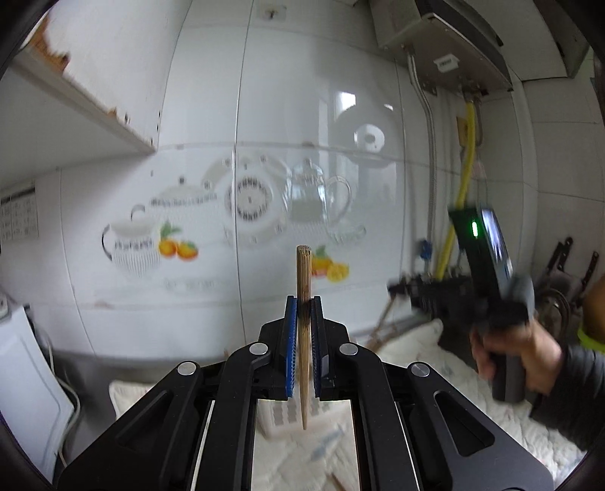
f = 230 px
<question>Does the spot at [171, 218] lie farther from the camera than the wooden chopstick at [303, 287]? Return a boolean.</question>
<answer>true</answer>
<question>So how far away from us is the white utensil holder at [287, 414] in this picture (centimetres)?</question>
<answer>around 29.0 centimetres</answer>
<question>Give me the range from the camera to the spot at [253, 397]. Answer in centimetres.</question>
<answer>around 6.4 centimetres</answer>
